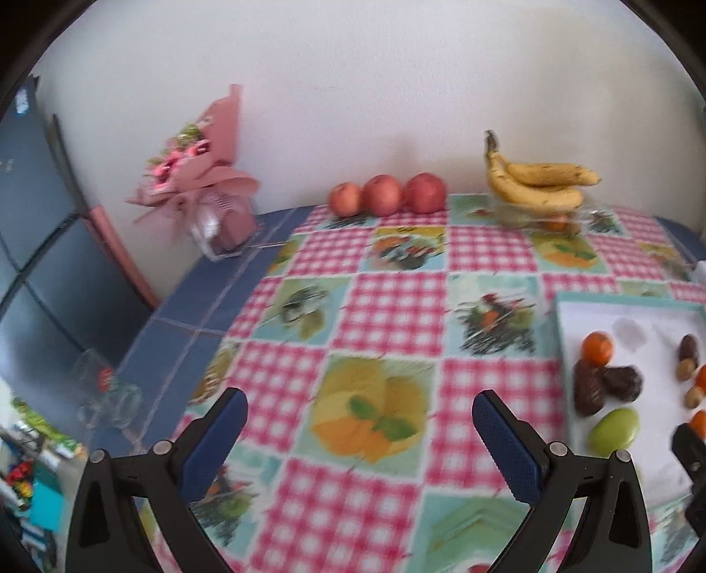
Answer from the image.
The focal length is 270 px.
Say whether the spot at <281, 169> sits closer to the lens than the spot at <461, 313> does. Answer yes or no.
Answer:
no
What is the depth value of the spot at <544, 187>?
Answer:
32.7 centimeters
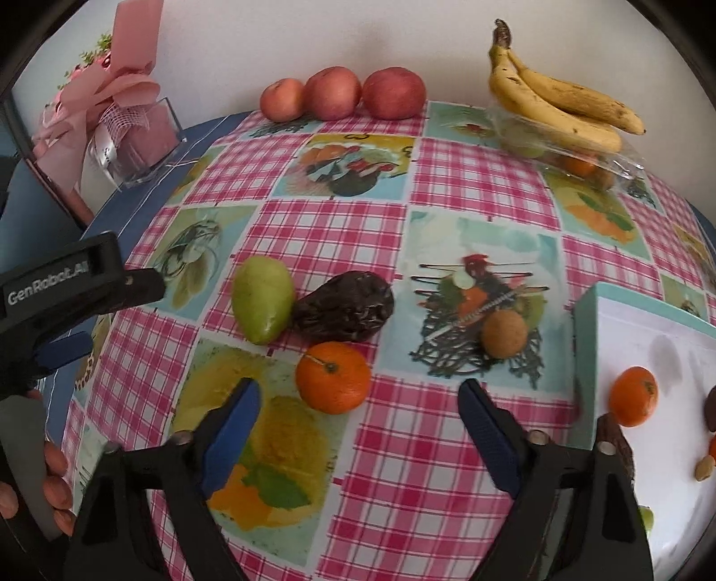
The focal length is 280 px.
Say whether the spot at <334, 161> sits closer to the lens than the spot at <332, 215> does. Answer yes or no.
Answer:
no
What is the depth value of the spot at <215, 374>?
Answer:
15.5 centimeters
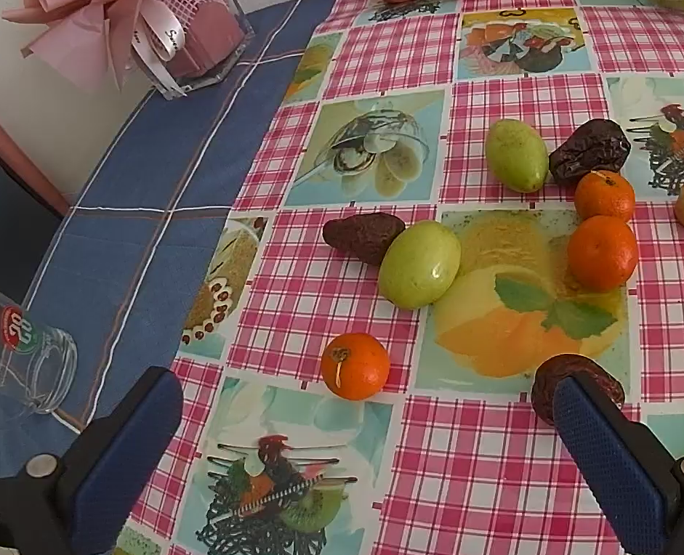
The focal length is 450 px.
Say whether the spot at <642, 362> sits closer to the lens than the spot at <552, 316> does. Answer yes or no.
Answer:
yes
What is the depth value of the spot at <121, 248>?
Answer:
40.0 centimeters
